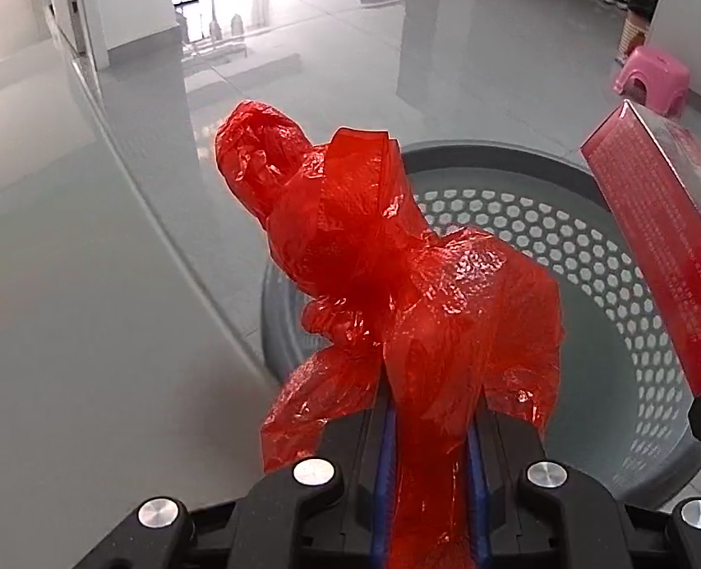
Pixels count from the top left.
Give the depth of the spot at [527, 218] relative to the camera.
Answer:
35.7 centimeters
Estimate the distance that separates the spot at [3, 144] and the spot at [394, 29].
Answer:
225.4 centimeters
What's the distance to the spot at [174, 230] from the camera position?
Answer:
129.7 centimeters
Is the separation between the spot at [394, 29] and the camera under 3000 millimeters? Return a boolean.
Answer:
True
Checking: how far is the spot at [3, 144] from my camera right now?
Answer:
30.8 centimeters
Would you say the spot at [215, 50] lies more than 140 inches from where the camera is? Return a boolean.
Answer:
False
